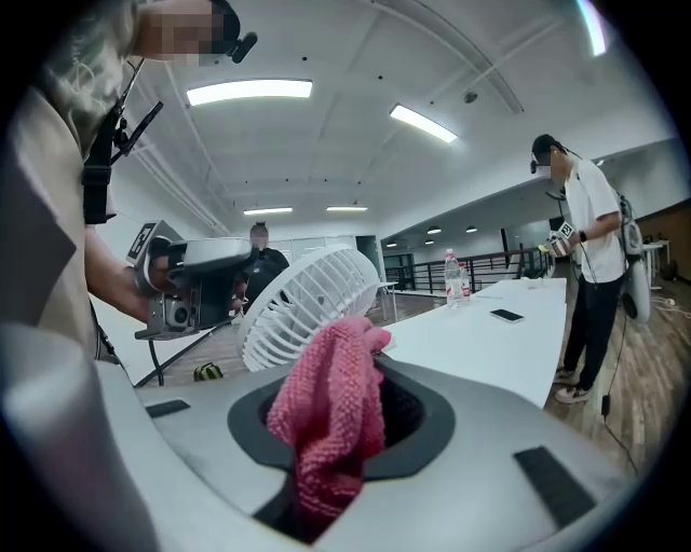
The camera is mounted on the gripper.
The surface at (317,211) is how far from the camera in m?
About 5.05 meters
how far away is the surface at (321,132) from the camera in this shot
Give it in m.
About 2.40 meters
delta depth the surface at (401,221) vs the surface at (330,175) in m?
About 0.78 meters
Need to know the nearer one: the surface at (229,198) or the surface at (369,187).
The surface at (229,198)
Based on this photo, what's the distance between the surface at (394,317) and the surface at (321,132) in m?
About 3.72 meters
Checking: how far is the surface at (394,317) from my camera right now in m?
About 2.91 meters
